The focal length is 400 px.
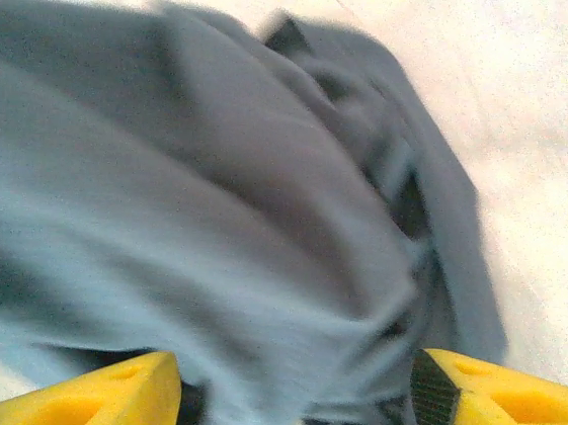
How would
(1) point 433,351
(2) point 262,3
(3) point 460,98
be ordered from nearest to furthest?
(1) point 433,351 → (3) point 460,98 → (2) point 262,3

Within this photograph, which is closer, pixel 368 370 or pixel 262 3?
pixel 368 370

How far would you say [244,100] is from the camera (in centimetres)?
15.6

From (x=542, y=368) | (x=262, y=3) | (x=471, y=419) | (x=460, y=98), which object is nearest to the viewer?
(x=471, y=419)

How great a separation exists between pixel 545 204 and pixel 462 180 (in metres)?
0.04

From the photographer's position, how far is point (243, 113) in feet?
0.50

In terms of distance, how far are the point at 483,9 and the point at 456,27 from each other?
17 mm

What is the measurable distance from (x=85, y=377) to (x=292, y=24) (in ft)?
0.90

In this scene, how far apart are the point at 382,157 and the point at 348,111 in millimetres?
31

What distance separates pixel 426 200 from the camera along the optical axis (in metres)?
0.21

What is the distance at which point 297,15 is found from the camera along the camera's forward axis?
0.31m

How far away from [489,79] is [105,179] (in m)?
0.22

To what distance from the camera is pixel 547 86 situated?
0.707ft

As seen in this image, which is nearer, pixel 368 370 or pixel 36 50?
pixel 36 50

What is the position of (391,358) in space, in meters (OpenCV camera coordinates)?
(0.056, 0.077, 0.205)

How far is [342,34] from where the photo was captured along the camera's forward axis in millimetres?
270

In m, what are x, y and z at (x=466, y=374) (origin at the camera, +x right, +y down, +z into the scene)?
(0.035, 0.031, 0.075)

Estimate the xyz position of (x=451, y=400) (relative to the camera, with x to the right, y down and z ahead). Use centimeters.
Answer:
(3.0, 3.4, 7.1)

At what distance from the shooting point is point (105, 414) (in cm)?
6.4

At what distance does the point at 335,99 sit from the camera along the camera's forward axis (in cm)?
23.3

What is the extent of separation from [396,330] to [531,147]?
4.87 inches

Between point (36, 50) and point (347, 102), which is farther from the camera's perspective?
point (347, 102)

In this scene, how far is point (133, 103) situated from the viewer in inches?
5.43
